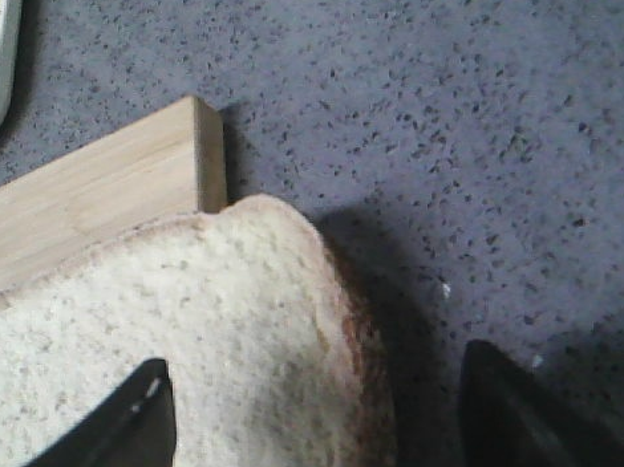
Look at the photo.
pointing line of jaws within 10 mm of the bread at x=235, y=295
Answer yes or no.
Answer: No.
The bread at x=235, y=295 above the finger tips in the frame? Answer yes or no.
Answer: Yes.
